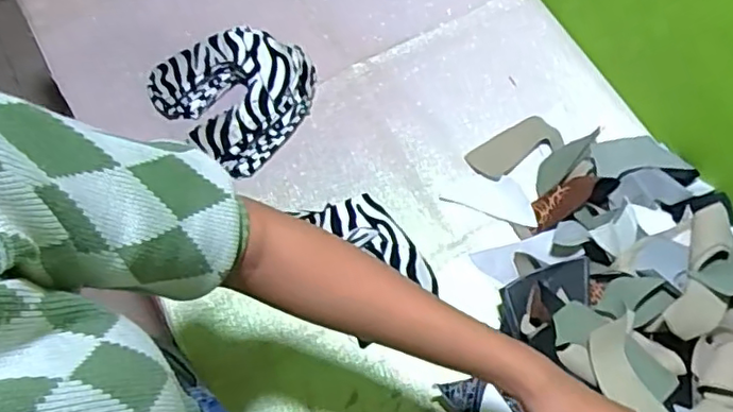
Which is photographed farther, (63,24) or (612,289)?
(63,24)

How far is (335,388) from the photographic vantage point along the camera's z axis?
0.68 m

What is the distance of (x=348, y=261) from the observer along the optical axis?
16.97 inches

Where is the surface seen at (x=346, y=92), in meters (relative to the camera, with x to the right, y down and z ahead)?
(-0.025, -0.143, 0.818)

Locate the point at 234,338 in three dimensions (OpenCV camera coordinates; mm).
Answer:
(-143, 143, 700)

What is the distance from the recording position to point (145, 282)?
0.35 m

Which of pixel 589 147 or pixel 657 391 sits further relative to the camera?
pixel 589 147

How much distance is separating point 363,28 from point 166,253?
58.9 centimetres

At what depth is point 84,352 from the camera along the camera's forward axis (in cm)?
28.0

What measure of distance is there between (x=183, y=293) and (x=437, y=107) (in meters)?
0.50

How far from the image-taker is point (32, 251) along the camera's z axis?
0.831 feet

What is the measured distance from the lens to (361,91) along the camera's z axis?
0.82 m

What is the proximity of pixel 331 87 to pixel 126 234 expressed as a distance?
53.9 cm

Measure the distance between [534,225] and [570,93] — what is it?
20.2cm

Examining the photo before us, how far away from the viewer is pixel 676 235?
0.70 meters

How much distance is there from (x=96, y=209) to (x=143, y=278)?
2.44 inches

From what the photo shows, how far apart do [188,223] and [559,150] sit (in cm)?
54.2

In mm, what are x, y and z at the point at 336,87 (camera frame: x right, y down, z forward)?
(-38, -151, 825)

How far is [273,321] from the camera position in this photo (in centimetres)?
70.9

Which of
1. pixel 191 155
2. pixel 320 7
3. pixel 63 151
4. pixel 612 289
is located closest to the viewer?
pixel 63 151

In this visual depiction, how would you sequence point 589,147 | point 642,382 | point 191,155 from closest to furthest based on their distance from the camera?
1. point 191,155
2. point 642,382
3. point 589,147

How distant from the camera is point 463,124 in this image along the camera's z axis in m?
0.80

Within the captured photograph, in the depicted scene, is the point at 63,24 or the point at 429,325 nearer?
the point at 429,325
